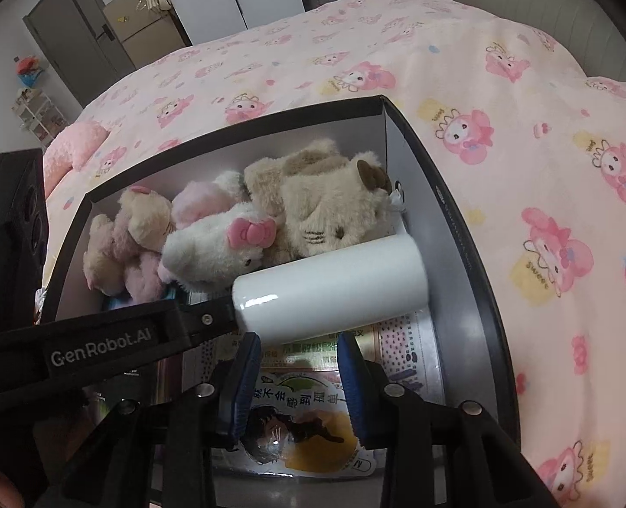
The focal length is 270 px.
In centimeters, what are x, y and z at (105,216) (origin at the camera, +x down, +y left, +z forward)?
(-3.9, 19.6, 19.7)

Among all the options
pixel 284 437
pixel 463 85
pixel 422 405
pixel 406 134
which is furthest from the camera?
pixel 463 85

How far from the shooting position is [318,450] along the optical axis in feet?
0.393

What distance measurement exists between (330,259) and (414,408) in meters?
0.085

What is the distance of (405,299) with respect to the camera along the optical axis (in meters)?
0.129

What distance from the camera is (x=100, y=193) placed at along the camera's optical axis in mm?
198

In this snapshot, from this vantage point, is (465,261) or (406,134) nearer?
(465,261)

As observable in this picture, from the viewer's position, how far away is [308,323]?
130mm

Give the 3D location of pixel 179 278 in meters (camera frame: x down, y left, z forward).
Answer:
(0.015, 0.084, 0.153)

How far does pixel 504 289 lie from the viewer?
6.38 inches

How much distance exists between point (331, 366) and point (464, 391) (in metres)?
0.077

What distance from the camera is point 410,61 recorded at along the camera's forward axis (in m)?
0.267

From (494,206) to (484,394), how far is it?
0.174 meters

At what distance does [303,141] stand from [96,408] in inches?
11.52

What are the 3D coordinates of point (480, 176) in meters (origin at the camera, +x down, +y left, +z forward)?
(-0.076, -0.161, 0.213)

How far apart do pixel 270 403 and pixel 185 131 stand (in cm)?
41.3

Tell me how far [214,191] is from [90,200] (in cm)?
15.6

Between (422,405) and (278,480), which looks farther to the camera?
(278,480)

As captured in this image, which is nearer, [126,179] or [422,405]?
[422,405]

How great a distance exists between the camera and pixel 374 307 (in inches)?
5.10

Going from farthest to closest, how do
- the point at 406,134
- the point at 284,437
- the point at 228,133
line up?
the point at 228,133 → the point at 406,134 → the point at 284,437

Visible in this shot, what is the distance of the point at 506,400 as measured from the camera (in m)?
0.067

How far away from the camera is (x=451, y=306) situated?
0.408ft
